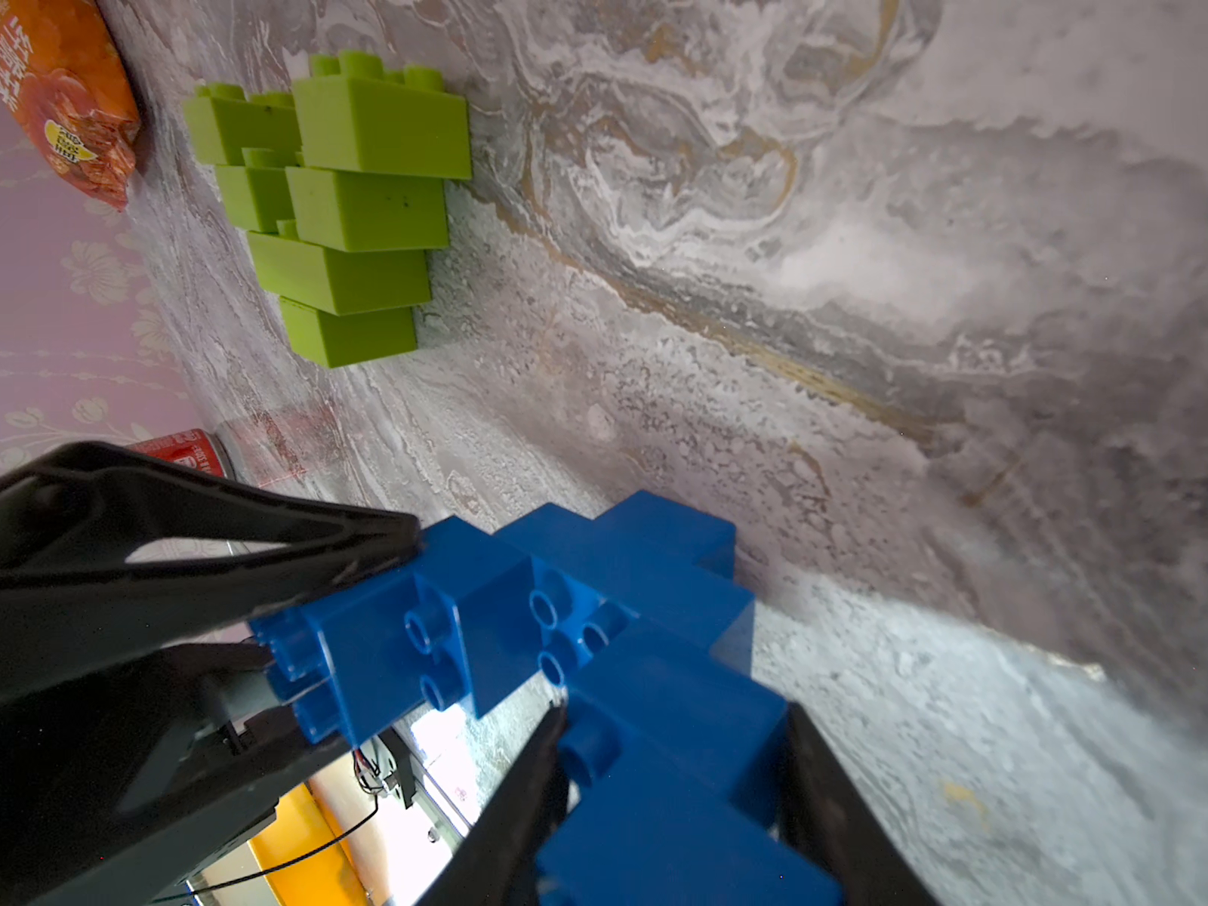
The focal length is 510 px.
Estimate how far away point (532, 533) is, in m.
0.12
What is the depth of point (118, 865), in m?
0.09
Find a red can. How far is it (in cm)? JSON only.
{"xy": [191, 448], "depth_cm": 44.1}
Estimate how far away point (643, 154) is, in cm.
11.3
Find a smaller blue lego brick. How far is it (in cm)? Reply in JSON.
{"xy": [654, 693], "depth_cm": 8.4}
